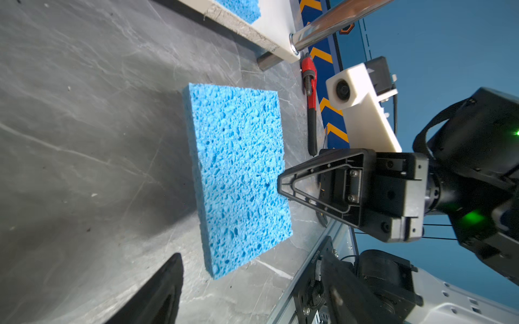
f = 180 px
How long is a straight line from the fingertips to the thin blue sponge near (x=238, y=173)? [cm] approx. 6.2 cm
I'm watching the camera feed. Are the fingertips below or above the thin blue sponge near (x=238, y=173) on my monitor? below
